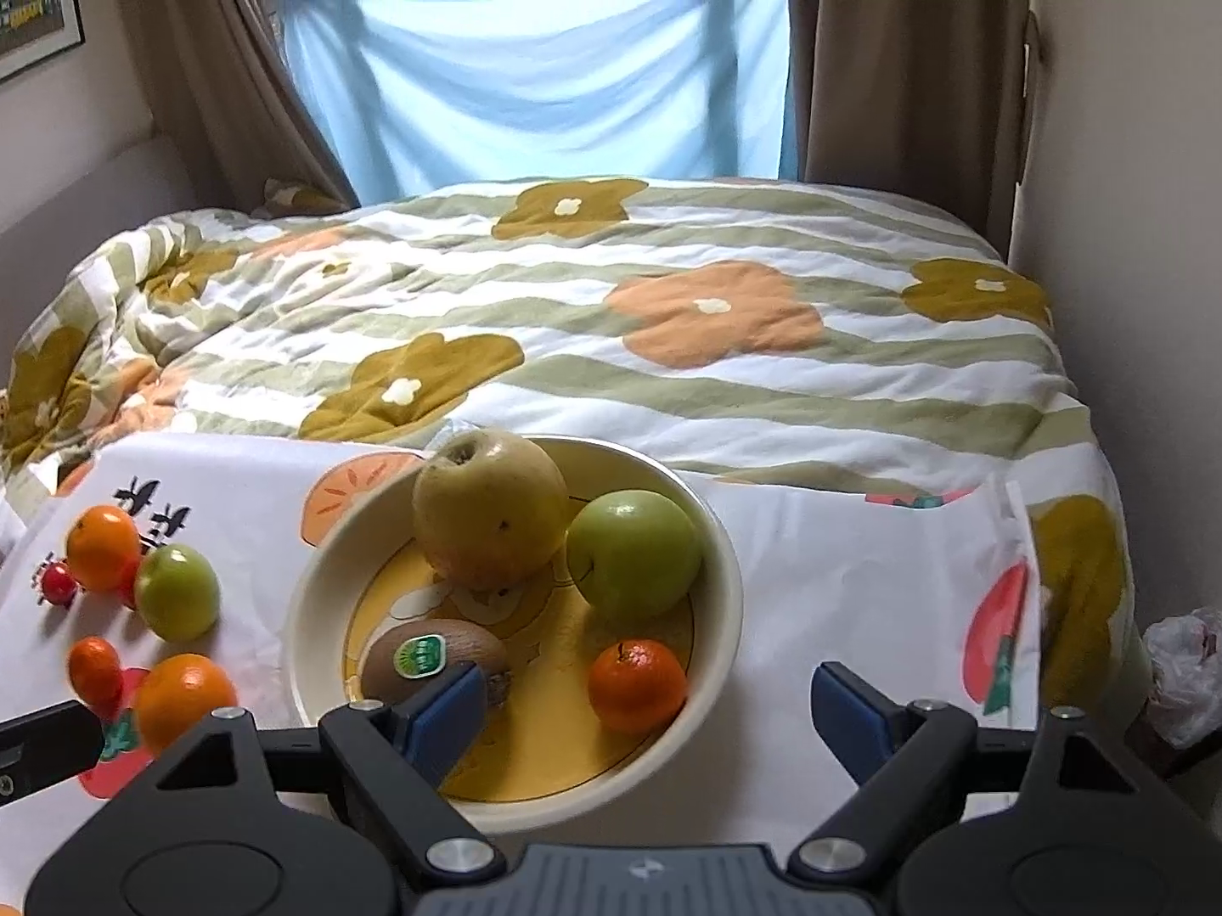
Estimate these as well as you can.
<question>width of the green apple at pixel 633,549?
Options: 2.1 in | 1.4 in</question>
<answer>2.1 in</answer>
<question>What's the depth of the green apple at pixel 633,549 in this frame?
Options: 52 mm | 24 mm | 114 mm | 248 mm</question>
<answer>248 mm</answer>
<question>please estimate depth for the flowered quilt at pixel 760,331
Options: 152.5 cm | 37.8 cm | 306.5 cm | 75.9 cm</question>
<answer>75.9 cm</answer>
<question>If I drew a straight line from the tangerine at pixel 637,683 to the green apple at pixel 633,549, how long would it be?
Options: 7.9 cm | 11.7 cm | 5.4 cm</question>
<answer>5.4 cm</answer>
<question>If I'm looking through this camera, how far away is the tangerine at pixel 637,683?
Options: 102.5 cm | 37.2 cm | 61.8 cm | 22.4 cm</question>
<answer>22.4 cm</answer>
